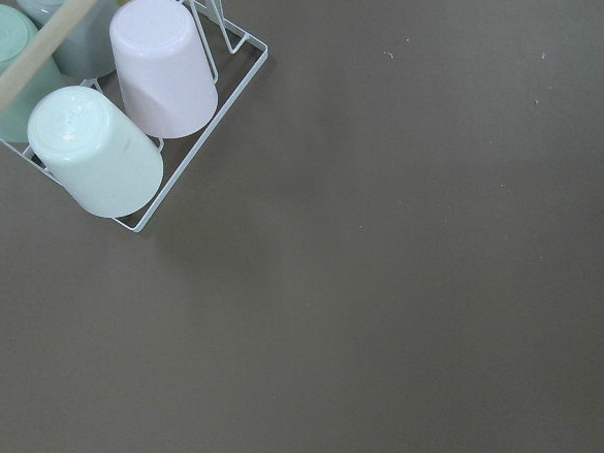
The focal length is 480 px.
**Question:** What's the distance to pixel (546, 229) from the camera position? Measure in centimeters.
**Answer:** ~48.1 centimeters

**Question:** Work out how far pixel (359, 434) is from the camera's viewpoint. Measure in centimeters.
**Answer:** ~43.2 centimeters

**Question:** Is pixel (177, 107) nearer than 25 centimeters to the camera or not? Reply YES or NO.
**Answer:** NO

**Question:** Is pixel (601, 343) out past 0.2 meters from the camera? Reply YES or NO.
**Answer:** YES

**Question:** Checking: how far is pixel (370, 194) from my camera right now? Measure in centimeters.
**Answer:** ~47.7 centimeters

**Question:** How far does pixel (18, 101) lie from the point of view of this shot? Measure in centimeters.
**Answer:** ~34.0 centimeters

